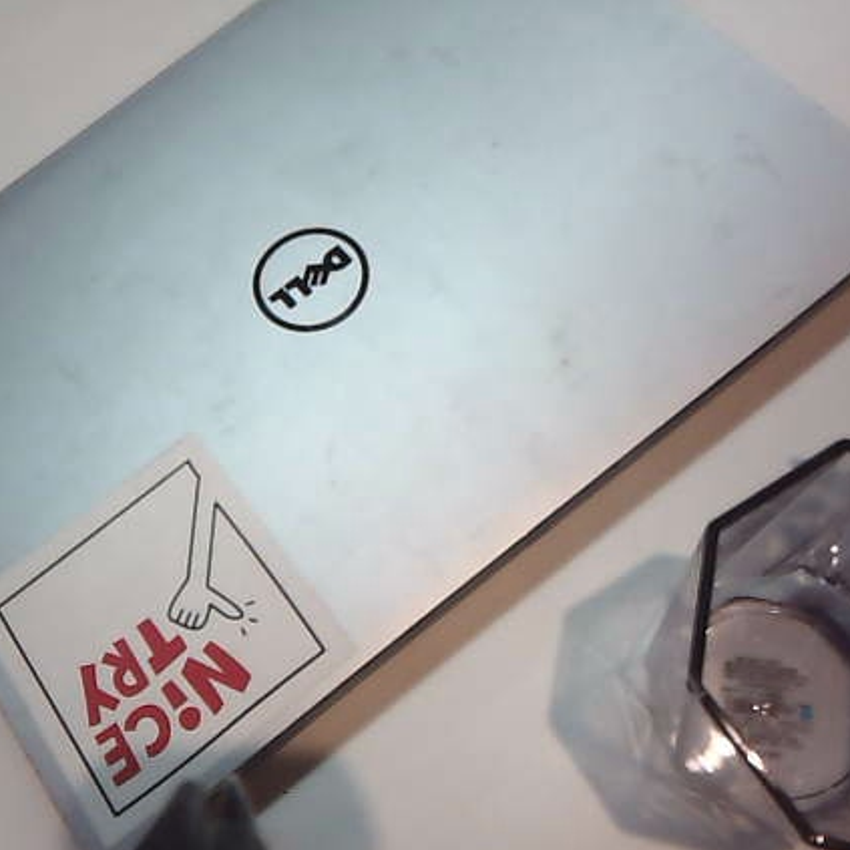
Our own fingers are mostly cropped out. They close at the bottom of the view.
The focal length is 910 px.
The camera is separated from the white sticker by 10.9 inches.
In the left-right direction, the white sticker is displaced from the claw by 1.4 inches to the left.
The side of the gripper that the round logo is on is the right.
